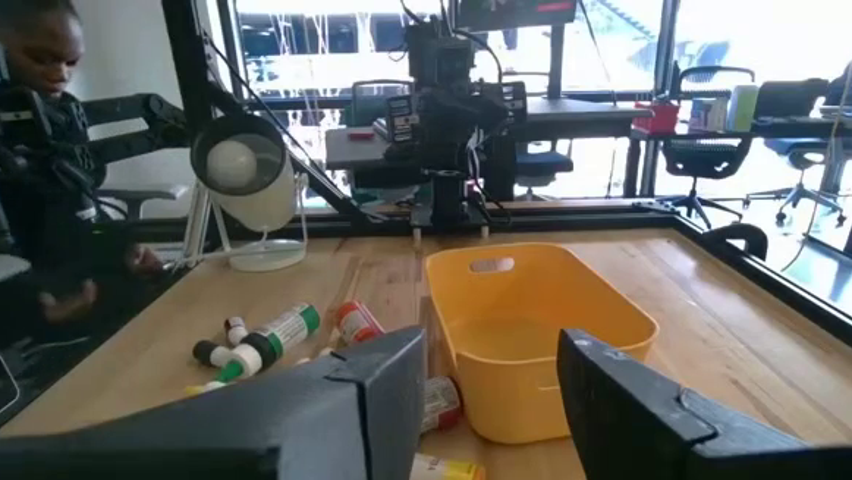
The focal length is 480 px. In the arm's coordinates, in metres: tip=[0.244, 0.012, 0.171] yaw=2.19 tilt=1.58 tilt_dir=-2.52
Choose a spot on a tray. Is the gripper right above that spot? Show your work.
Tray: at (540, 338)
Where the gripper would land: below the picture
Error right in the picture ≈ 0.065 m
Error up in the picture ≈ 0.316 m
Picture right, in the arm's axes = (cos(yaw), sin(yaw)) = (cos(2.19), sin(2.19)) = (-0.580, 0.814)
Picture up, in the arm's axes = (-sin(yaw), cos(yaw)) = (-0.814, -0.580)
Move = error right × picture right + error up × picture up = 0.065 × (-0.580, 0.814) + 0.316 × (-0.814, -0.580) = (-0.295, -0.130) m
Goal = tip + move = (0.244, 0.012) + (-0.295, -0.130) = (-0.051, -0.118) m
Distance to move = √((-0.295)² + (-0.130)²) = 0.322 m
Lined up (within 0.02 m)? 0.322 ≥ 0.02, so no
